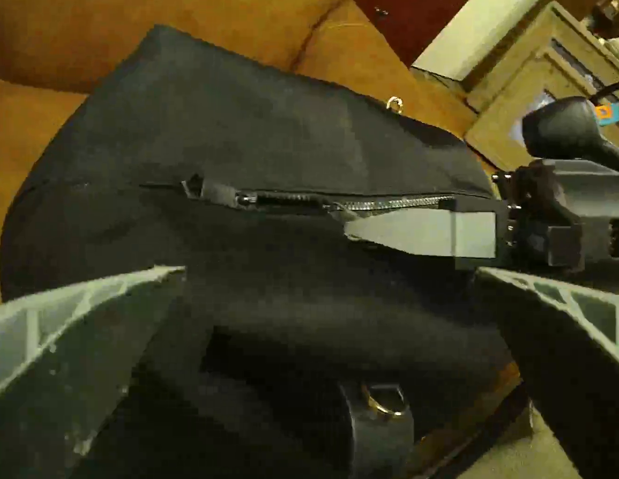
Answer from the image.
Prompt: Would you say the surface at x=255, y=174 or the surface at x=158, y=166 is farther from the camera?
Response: the surface at x=255, y=174

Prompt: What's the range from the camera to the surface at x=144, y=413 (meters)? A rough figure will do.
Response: 0.22 m

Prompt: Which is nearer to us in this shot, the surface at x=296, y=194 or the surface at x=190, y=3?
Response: the surface at x=296, y=194

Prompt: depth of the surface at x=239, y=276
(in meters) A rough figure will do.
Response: 0.18 m

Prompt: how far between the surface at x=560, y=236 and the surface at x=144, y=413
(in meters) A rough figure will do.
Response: 0.21 m

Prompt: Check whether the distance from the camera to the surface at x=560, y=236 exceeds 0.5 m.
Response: nope

